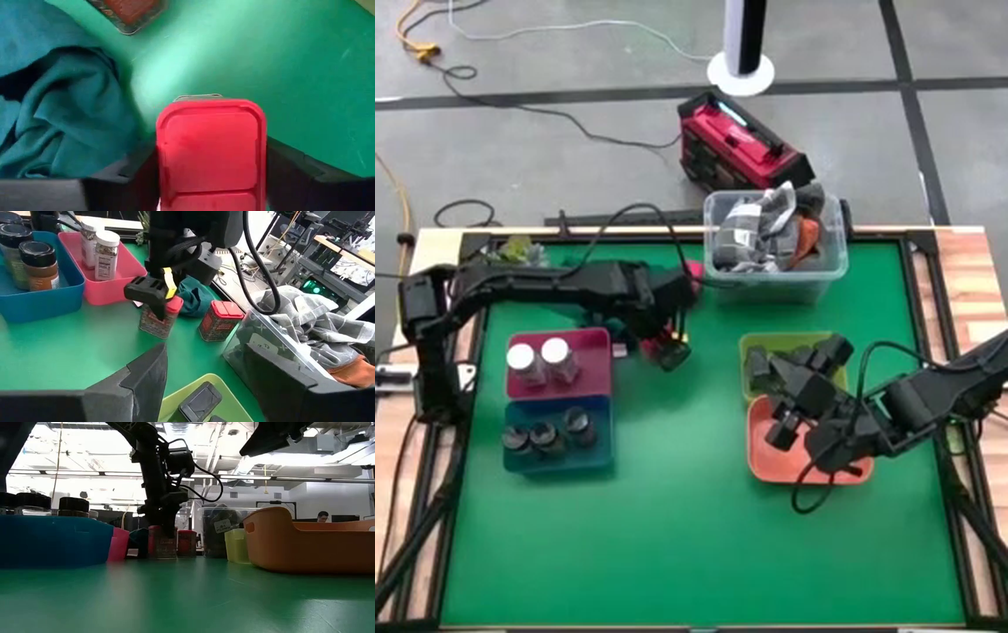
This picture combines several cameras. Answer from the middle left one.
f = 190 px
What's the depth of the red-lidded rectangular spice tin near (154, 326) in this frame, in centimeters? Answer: roughly 37.1 cm
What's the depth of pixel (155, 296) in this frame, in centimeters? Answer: roughly 24.3 cm
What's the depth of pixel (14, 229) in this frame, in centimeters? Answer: roughly 29.9 cm
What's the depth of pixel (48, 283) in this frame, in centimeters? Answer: roughly 31.5 cm
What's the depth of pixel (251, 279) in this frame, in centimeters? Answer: roughly 282.7 cm
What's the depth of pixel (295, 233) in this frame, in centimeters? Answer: roughly 328.1 cm
